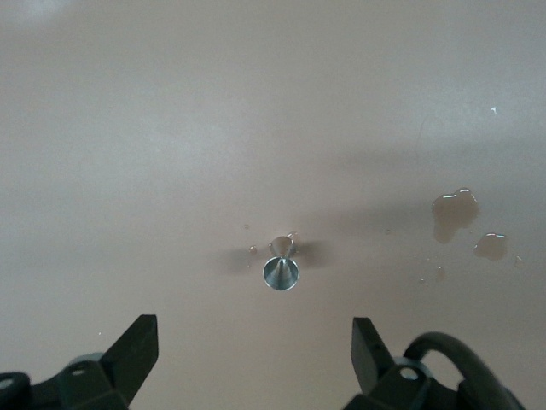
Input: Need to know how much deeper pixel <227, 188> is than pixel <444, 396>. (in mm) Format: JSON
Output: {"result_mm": 441}
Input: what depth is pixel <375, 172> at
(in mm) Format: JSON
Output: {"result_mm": 528}
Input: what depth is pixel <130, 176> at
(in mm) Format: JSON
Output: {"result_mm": 544}
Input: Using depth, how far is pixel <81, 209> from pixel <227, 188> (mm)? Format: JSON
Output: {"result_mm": 253}
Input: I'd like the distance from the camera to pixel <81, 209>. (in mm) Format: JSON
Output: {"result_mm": 557}
